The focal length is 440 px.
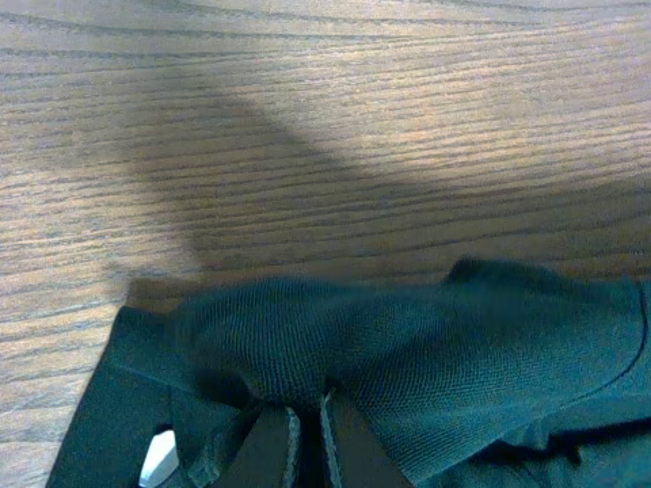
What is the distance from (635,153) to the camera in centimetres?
30.4

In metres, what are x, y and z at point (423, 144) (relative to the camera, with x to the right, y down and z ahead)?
(0.059, -0.060, 0.266)

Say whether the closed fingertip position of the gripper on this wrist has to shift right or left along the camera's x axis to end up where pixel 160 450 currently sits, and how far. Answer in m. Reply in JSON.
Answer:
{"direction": "left", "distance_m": 0.074}

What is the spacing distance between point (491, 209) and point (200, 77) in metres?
0.187

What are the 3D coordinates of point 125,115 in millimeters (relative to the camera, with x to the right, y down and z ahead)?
(-105, -67, 226)

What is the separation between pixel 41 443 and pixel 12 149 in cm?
14.3

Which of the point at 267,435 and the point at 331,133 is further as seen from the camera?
the point at 331,133

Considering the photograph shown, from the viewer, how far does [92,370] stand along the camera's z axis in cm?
21.0

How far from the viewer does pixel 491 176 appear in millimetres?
275

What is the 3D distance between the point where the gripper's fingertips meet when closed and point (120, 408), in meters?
0.150

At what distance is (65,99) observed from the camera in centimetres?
22.0

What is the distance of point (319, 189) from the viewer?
0.247 m

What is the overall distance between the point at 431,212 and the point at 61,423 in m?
0.224

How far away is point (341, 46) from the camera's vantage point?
0.259 m

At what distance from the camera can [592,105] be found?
0.299m

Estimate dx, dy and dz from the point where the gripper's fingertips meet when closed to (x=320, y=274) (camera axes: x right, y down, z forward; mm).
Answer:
(1, -17, 148)

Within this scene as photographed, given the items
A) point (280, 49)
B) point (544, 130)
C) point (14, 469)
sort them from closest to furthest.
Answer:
point (14, 469) < point (280, 49) < point (544, 130)

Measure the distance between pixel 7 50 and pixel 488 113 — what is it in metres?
0.271

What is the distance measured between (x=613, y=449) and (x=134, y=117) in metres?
0.318

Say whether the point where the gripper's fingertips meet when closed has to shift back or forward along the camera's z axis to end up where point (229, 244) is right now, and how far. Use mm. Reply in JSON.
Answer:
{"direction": "forward", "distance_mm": 137}

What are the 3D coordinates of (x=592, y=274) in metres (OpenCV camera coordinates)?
(0.171, 0.020, 0.286)

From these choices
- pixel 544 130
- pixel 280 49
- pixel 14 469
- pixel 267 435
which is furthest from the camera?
pixel 544 130

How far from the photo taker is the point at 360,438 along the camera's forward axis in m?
0.067

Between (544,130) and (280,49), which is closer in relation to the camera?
(280,49)

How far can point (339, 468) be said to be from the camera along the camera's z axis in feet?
0.200

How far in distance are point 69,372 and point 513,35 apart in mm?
326
